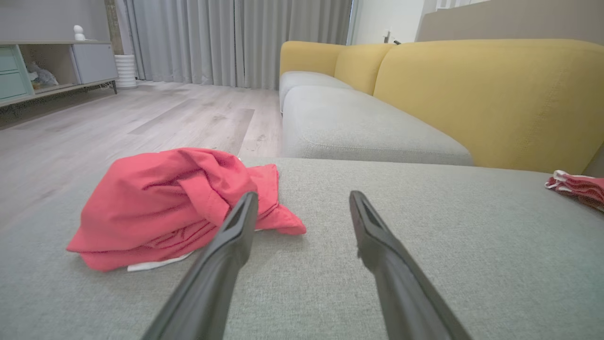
**Question:** The spot at 484,32 or the spot at 138,263: which one is farther away from the camera? Answer in a sentence.
**Answer:** I think the spot at 484,32.

**Question:** I want to know how far the spot at 68,168 is from the camera. Answer in a sentence.
**Answer:** The camera is 1016 mm from the spot at 68,168.

**Question:** What depth would a depth sensor at the camera report for the garment @ 174,203? Answer in a sentence.
**Answer:** The garment @ 174,203 sits about 182 mm away.

**Question:** Need to know if the spot at 246,320 is further from the camera than the spot at 557,150. True or false?
**Answer:** False.

**Question:** How far does the spot at 306,245 lie from the point of view of this shot? Tell me briefly.
**Answer:** About 226 mm.

**Question:** From the viewpoint of this shot, is the spot at 127,85 under 5000 mm away? True or false?
**Answer:** True.

**Question:** What distance separates the spot at 246,320 from the garment @ 174,203? Tell me briefly.
**Answer:** About 104 mm.

